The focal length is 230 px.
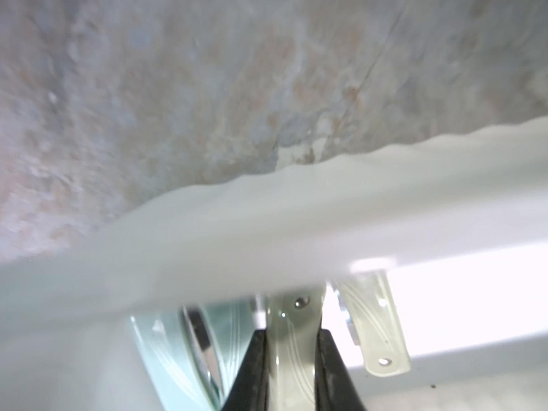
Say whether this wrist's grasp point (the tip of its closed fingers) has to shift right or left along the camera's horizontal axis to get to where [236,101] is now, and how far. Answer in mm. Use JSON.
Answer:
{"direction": "left", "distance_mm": 19}

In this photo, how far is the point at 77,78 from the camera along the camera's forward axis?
7.7cm

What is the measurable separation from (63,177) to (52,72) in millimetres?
32

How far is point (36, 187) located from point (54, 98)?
0.108 ft

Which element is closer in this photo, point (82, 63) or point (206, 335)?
point (82, 63)

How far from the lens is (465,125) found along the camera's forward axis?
0.252 feet

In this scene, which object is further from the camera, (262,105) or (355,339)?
(355,339)

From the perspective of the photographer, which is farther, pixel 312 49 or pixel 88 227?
pixel 88 227

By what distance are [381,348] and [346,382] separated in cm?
6.3

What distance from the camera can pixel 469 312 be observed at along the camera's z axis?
0.109 metres

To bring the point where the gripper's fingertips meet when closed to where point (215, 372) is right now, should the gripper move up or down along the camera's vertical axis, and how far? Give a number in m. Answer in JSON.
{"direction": "down", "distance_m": 0.024}

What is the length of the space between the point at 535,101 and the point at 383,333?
10.6 cm

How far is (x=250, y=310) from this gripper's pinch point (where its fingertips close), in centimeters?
2.2

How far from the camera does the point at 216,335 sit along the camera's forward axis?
0.108m

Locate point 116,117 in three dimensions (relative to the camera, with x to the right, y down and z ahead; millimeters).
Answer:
(-52, -27, 81)

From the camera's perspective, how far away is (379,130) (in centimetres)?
7.9

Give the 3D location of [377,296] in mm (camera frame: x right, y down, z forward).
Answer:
(49, 40, 105)

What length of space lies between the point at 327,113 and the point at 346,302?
78mm

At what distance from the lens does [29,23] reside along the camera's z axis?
7.2 cm

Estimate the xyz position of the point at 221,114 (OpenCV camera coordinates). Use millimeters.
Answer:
(-17, -28, 79)

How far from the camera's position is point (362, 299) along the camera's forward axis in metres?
0.105

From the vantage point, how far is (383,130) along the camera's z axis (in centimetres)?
7.9

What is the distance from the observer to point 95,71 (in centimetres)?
7.6

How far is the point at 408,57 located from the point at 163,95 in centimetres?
7.9

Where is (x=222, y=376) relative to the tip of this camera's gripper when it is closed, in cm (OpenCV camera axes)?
(-3.2, 2.6, 1.9)
